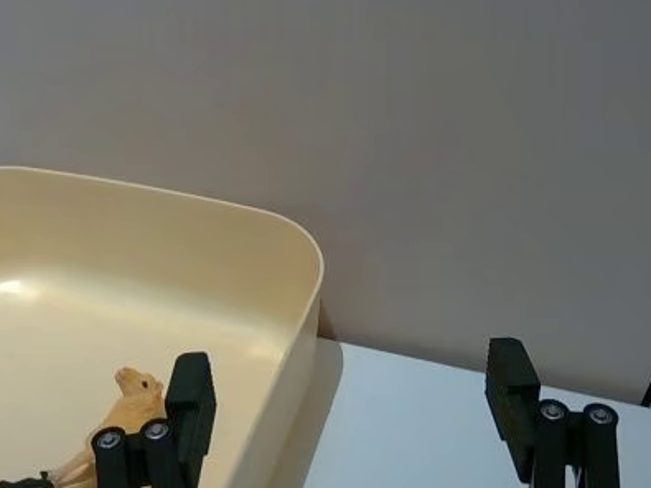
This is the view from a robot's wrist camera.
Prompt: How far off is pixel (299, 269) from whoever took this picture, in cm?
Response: 32.2

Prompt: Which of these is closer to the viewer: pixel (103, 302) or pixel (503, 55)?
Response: pixel (503, 55)

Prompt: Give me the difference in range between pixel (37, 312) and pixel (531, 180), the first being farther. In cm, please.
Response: 11.0

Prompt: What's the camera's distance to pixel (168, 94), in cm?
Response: 30.5

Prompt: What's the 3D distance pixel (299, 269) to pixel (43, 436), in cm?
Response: 15.0

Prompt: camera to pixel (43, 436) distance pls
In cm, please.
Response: 32.2

